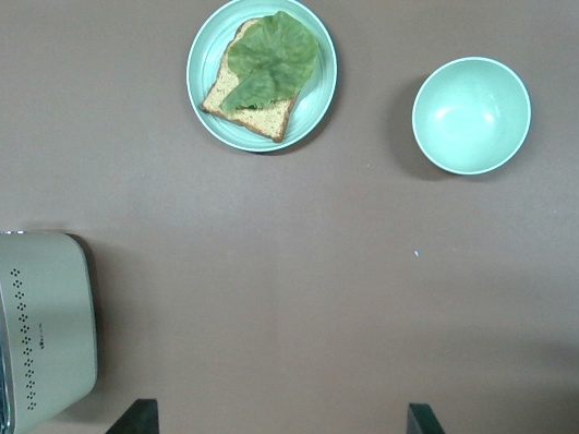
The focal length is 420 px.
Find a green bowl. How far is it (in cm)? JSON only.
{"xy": [472, 109], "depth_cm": 52.9}
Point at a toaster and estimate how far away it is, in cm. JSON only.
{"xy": [26, 322], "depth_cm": 48.7}
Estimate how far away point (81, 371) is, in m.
0.582
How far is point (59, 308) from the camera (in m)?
0.540
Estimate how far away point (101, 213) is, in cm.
61.2
